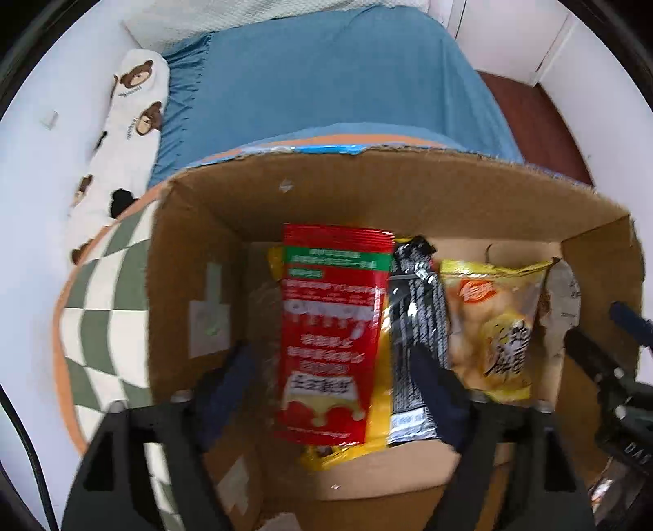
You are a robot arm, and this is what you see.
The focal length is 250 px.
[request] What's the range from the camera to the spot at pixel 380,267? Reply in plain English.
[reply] That's 0.129 m.
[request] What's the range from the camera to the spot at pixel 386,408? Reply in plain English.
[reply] That's 0.140 m.
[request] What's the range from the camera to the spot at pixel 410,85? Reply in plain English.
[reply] That's 0.567 m.
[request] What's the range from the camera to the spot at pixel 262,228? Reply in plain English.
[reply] That's 0.151 m.
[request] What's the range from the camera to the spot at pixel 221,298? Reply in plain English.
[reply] That's 0.145 m.
